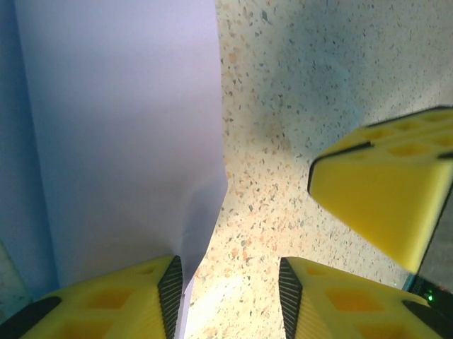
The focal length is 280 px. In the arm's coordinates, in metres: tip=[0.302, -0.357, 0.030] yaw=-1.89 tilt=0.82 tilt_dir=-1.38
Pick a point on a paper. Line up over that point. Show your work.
Paper: pixel (123, 72)
Spot straight below the gripper: (197, 253)
Offset right in the picture ≈ -0.027 m
Offset up in the picture ≈ 0.064 m
Picture right, in the arm's axes = (cos(yaw), sin(yaw)) = (cos(-1.89), sin(-1.89)) = (-0.314, -0.949)
Picture up, in the arm's axes = (-sin(yaw), cos(yaw)) = (0.949, -0.314)
Move = offset right · picture right + offset up · picture up = -0.027 · (-0.314, -0.949) + 0.064 · (0.949, -0.314) = (0.069, 0.006) m
Target = tip + move = (0.302, -0.357) + (0.069, 0.006) = (0.371, -0.351) m
Distance to move = √(0.069² + 0.006²) = 0.069 m
Lined up before moving (within 0.02 m)? 0.069 ≥ 0.02, so no
